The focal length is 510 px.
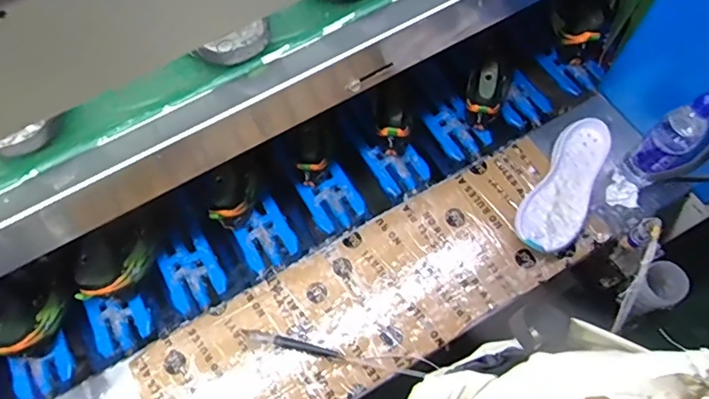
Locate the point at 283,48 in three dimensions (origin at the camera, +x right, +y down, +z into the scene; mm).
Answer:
(-80, -170, 573)

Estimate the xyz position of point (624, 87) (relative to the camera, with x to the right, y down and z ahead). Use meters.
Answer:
(0.579, -0.241, 1.094)

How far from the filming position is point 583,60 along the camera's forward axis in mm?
1093

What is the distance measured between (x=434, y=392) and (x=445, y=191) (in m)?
0.50

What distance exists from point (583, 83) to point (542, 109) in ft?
0.41

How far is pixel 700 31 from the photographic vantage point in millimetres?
874

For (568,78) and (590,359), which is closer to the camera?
(590,359)

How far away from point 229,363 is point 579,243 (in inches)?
24.61

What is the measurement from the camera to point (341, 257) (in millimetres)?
884

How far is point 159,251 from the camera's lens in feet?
3.04

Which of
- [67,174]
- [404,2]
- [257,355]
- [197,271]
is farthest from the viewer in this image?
[197,271]

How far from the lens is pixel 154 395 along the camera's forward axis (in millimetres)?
803

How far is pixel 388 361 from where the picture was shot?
2.661 feet

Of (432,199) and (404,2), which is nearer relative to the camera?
(404,2)

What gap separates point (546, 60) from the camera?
1.11 meters

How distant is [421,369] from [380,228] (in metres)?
0.25

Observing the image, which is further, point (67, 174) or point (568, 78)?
point (568, 78)

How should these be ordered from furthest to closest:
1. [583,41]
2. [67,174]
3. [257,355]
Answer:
[583,41], [257,355], [67,174]

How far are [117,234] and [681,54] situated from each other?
3.478 ft

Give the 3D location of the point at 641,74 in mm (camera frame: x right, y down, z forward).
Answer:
(586, -255, 1041)

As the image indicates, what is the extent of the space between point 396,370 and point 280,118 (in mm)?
536

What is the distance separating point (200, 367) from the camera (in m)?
0.82

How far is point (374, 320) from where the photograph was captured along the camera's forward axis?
2.750ft
